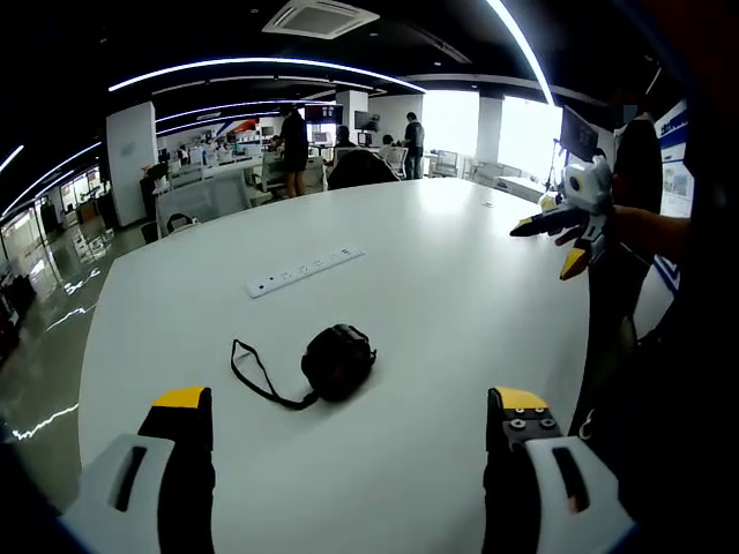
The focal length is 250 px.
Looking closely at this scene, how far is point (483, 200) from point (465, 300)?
1052 mm

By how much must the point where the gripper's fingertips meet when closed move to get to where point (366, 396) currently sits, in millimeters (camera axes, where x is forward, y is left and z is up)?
(174, -6, -96)

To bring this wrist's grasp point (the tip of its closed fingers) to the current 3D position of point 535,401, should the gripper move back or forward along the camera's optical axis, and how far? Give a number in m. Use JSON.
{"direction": "back", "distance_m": 0.040}

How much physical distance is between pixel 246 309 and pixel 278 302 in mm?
65

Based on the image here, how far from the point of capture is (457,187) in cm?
148.3

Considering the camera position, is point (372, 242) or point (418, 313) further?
point (372, 242)

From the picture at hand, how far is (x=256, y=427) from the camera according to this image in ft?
0.79

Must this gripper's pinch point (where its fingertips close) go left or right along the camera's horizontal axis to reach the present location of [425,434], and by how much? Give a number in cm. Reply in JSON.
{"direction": "right", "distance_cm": 7.6}

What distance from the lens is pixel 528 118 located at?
340.9 centimetres

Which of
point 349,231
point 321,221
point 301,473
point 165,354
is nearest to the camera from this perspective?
point 301,473

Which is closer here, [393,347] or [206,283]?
[393,347]

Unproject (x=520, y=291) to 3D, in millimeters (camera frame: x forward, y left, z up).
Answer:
(492, -386, -33)

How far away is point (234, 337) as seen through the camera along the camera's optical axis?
360 millimetres

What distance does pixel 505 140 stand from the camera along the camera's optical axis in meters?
4.00

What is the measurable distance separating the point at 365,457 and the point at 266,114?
7.60 meters

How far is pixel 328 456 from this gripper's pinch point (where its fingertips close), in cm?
18.1

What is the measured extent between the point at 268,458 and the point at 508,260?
0.73 meters

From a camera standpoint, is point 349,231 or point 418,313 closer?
point 418,313

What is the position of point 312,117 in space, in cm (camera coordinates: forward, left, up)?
(301.9, 70.8, 240.2)

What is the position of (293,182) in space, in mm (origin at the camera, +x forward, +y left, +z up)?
(2818, 826, 1190)

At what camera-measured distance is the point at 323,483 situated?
19.0 centimetres

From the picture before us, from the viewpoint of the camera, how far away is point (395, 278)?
0.52m

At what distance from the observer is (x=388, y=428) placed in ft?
0.82

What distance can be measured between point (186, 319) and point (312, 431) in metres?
0.33

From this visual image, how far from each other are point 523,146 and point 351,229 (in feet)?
17.61

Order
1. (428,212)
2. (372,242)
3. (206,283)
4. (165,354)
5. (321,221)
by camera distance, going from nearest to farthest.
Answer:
(165,354) → (206,283) → (372,242) → (321,221) → (428,212)

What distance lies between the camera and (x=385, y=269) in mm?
550
